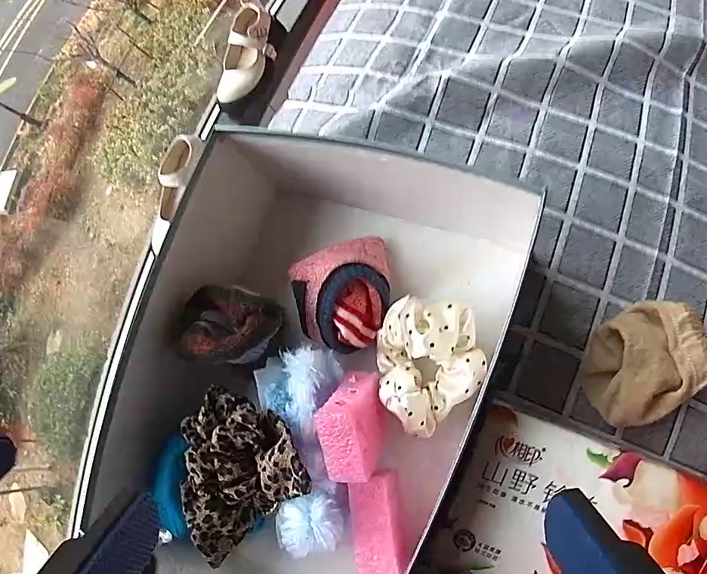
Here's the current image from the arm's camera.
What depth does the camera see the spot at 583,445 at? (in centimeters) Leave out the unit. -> 20.2
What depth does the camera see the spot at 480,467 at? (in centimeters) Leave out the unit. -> 21.3
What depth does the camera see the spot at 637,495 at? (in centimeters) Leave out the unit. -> 18.3
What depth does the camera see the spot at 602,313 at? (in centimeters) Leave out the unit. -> 27.0
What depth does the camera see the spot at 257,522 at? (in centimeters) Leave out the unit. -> 29.3
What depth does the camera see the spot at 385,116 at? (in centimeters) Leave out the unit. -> 33.4
